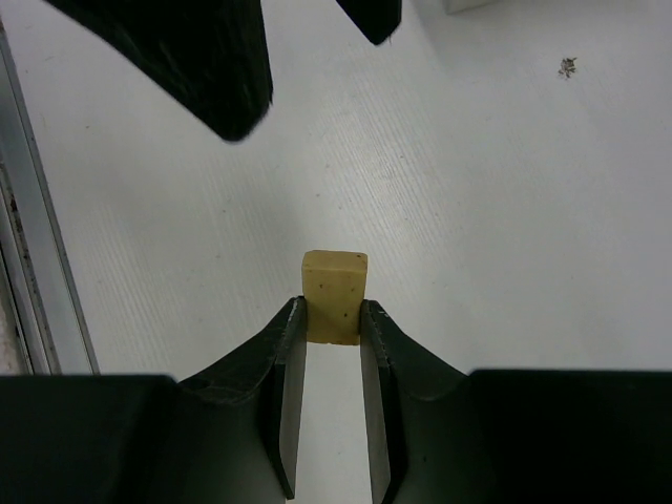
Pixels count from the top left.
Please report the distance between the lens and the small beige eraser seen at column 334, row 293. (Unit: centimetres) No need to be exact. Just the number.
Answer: 14
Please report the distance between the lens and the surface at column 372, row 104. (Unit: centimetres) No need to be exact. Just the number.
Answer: 34
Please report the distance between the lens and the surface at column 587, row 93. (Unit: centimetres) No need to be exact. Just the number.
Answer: 35
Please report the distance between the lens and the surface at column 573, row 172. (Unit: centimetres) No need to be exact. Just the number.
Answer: 33
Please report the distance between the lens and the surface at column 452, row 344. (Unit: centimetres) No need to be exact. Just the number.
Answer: 30
